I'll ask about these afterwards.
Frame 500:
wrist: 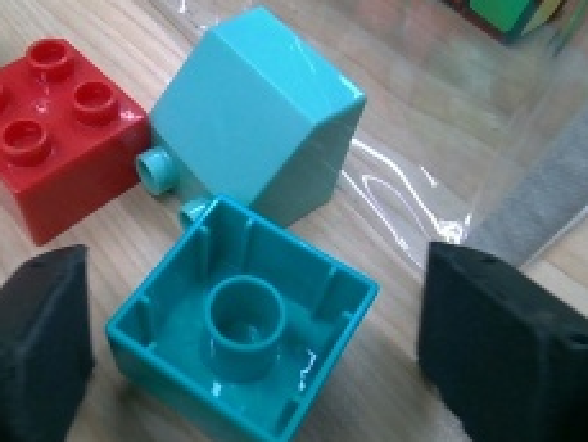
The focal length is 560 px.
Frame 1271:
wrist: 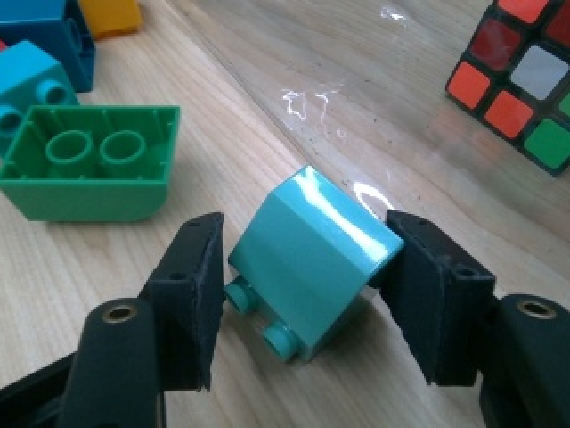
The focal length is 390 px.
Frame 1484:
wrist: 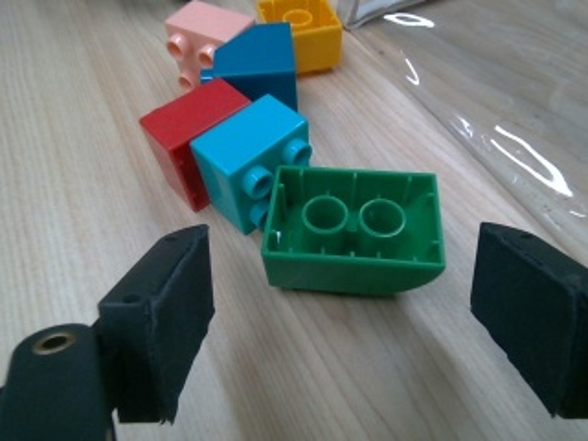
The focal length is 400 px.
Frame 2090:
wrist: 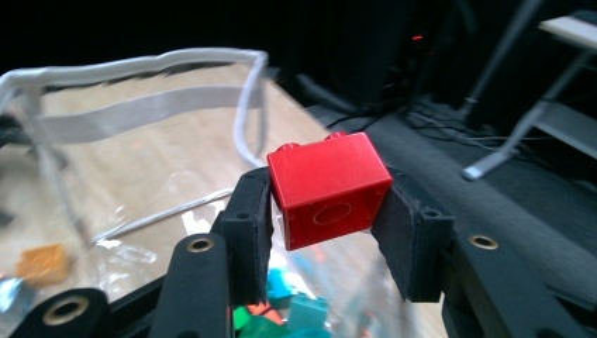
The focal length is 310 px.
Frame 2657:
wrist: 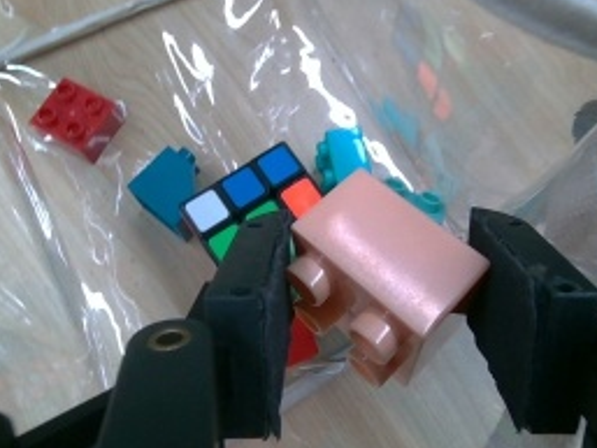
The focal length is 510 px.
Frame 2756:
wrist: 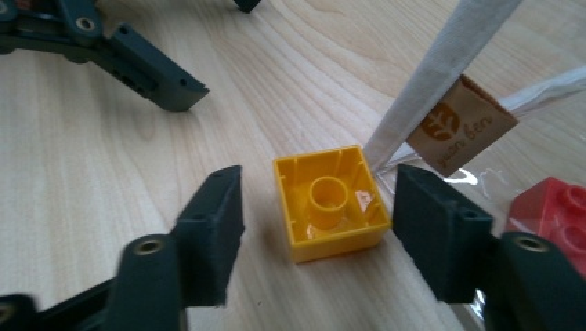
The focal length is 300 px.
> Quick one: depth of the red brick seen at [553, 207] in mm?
98 mm
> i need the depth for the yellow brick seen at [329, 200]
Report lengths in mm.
99 mm
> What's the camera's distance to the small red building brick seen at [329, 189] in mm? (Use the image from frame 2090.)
85 mm
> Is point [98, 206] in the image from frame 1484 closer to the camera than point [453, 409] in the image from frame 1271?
no
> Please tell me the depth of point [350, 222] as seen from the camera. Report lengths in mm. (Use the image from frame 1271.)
80 mm
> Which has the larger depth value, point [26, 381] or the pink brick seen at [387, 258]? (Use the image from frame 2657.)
point [26, 381]
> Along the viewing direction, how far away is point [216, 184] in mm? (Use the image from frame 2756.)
80 mm
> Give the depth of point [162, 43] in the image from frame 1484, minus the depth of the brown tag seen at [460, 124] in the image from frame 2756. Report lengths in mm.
123 mm
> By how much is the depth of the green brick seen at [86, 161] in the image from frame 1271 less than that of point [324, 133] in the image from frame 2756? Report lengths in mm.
26 mm
